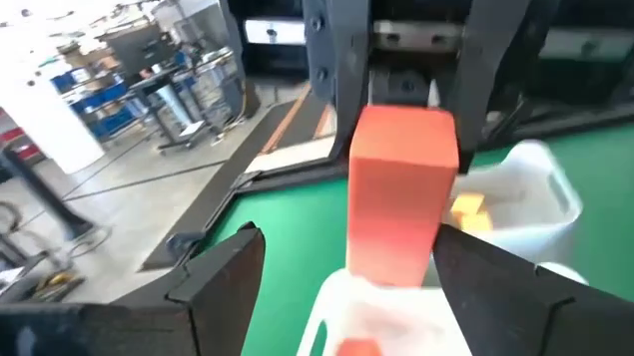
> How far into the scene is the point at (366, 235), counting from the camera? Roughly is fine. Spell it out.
Four inches.
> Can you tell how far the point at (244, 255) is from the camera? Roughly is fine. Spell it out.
Three inches.
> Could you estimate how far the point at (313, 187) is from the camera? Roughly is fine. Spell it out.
Twenty-six inches.
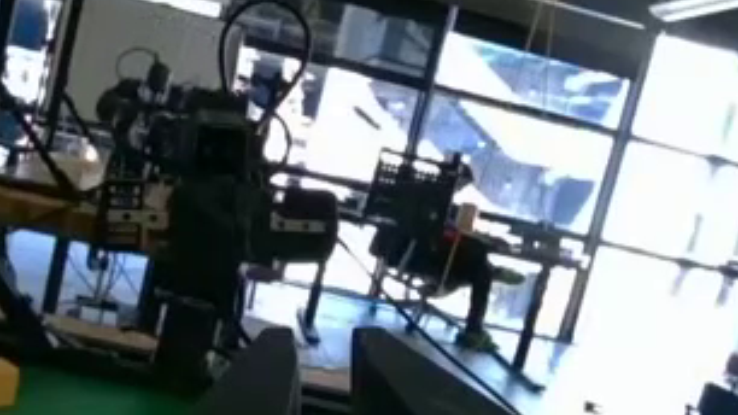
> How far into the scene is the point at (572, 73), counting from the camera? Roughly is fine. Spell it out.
One hundred eighty-six inches.
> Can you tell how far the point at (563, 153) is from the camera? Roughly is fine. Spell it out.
One hundred eighty-seven inches.
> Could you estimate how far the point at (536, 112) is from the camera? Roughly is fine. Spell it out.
One hundred eighty-six inches.
